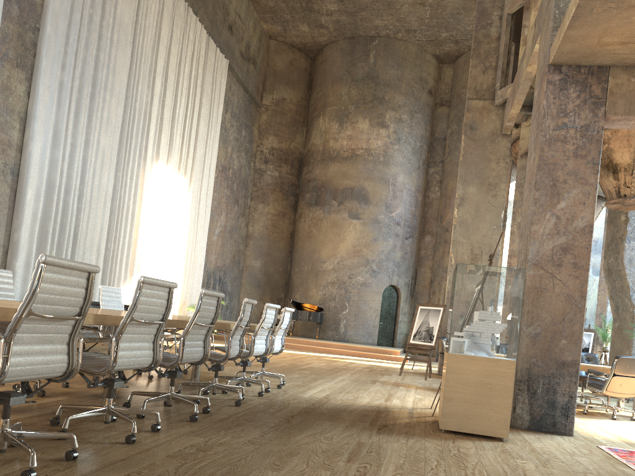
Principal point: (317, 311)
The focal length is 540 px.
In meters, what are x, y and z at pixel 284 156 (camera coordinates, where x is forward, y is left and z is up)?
(21.33, 1.27, 6.08)

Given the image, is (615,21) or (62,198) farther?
(62,198)

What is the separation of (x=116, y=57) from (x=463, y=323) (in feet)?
171

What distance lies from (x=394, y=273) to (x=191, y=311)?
774 centimetres

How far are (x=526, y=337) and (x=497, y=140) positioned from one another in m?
8.33

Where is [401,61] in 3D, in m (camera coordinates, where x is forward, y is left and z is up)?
(19.93, -3.07, 9.15)

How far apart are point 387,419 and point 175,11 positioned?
12.4 metres

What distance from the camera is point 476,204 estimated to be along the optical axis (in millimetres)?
12615

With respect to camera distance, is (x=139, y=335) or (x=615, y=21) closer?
(x=139, y=335)

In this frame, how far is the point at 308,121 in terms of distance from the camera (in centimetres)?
2172

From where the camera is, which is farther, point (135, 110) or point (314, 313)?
point (314, 313)

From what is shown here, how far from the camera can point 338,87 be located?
66.5 feet

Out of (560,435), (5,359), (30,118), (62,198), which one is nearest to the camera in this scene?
(5,359)

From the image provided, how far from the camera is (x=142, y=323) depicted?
11.1 ft

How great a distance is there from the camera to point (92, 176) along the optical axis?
11.0 m

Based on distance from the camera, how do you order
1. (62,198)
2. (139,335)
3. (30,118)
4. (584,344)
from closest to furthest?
(139,335)
(30,118)
(62,198)
(584,344)

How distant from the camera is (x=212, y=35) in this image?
52.5 ft

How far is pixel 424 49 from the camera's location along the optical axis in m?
20.4

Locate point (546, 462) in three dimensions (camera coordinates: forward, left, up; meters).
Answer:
(4.14, -1.74, -1.14)

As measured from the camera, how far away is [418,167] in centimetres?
2051

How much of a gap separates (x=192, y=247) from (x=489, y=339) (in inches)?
681

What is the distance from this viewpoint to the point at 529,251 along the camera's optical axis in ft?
18.8

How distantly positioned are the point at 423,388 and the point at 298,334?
11.8 meters
